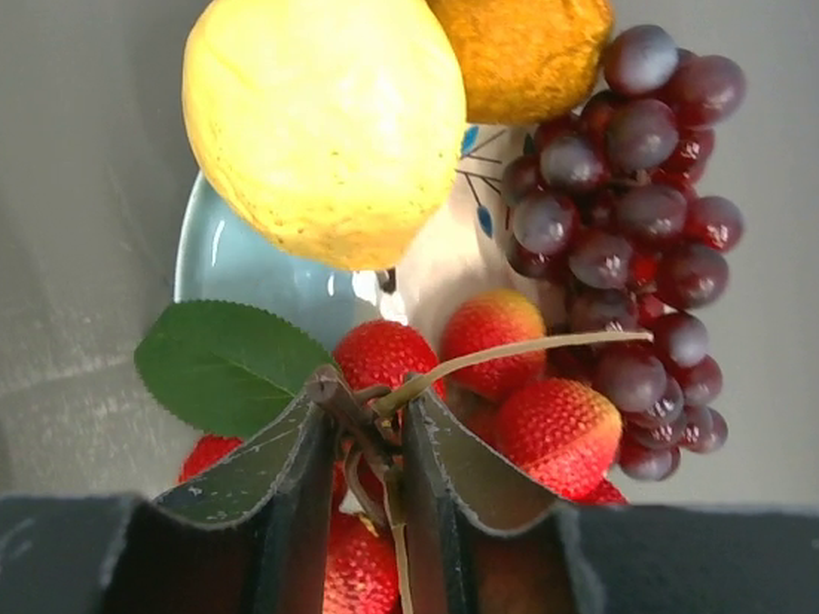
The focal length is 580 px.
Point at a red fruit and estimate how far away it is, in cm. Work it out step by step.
Pixel: (555, 430)
Edge pixels: (508, 399), (611, 464)
Size in the image = √((611 - 508)² + (464 - 399)²) = 122 px
True size ≈ 3.7 cm
Depth = focal length × true size / size in the image = 580 × 3.7 / 122 = 17.6 cm
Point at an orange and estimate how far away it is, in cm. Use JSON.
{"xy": [518, 21], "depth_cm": 16.5}
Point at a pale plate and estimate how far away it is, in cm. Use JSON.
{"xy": [228, 266], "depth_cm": 19.3}
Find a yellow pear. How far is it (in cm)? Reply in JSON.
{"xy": [324, 101], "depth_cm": 12.7}
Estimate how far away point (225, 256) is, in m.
0.192
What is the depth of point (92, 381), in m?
0.193
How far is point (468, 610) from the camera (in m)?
0.056
